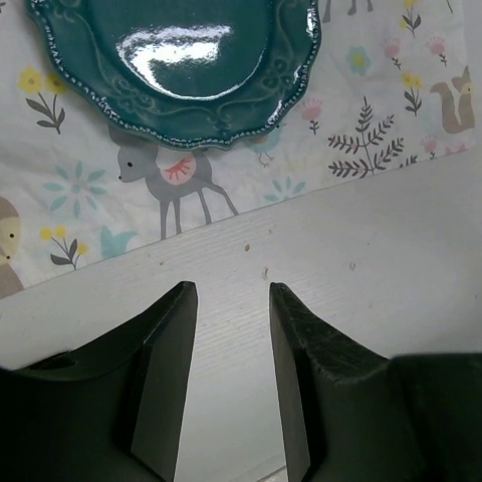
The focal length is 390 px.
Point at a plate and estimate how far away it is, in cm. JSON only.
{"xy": [190, 74], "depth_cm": 28.1}
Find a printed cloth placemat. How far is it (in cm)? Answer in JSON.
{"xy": [34, 196], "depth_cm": 25.6}
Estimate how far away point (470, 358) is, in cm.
3.4
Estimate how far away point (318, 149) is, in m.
0.335
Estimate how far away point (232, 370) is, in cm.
32.8
